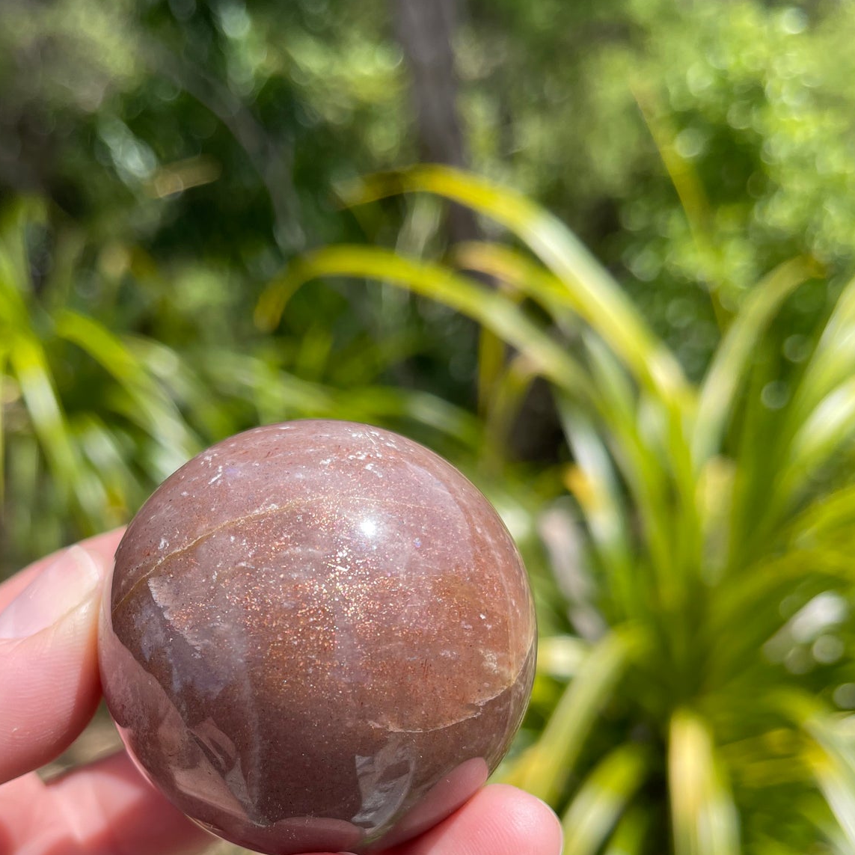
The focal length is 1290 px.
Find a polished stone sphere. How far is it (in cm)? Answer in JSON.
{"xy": [316, 637], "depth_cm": 15.3}
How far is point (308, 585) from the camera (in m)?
0.154
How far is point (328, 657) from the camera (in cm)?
15.3
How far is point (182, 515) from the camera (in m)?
0.160
